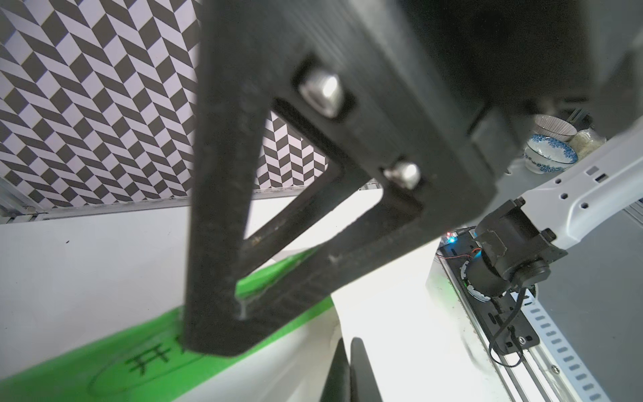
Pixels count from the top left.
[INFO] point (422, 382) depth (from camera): 28.1cm
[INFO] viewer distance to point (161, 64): 32.6cm
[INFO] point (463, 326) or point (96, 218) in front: point (463, 326)
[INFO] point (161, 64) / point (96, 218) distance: 27.2cm
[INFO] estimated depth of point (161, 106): 36.3cm
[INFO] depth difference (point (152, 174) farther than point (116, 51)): 13.6cm
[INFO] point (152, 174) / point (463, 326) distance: 60.3cm
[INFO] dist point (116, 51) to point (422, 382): 57.1cm
